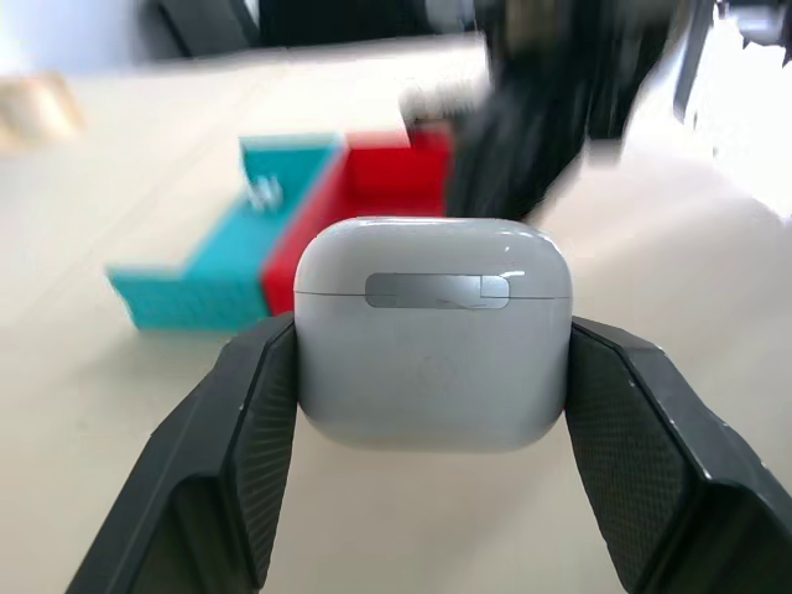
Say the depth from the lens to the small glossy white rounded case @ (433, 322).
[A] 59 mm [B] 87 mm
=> B
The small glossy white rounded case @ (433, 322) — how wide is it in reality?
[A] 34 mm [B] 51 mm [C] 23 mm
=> B
